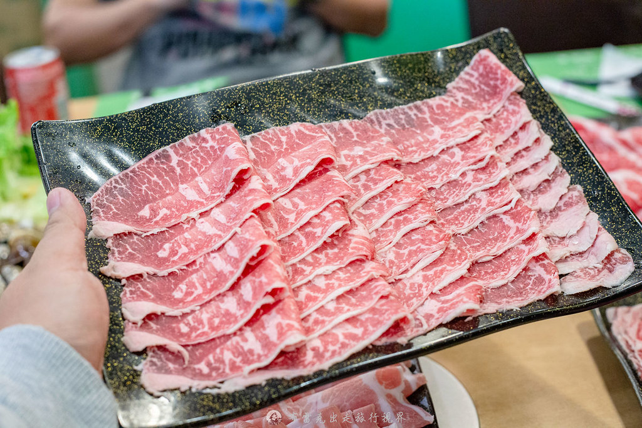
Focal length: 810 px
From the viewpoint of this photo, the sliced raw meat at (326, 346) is 53 cm away.
